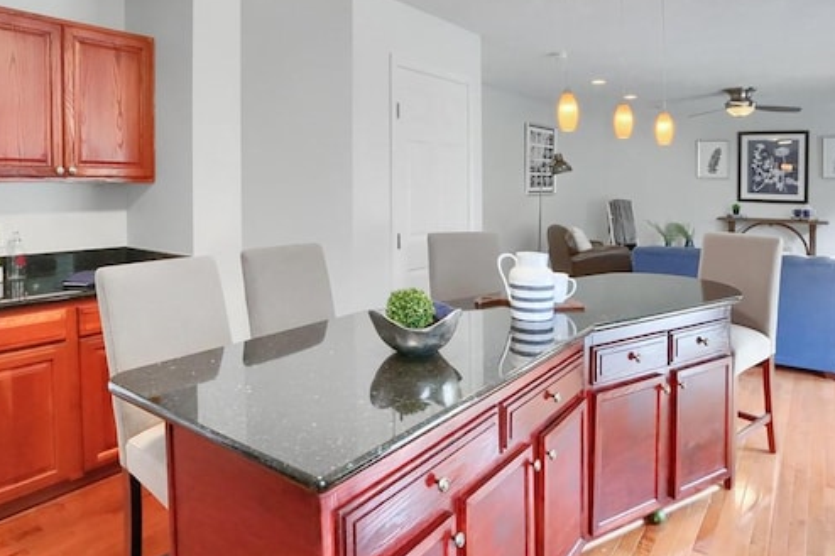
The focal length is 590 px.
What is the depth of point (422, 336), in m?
1.49
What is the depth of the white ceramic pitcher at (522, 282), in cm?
186.2
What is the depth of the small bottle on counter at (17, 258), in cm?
273.8
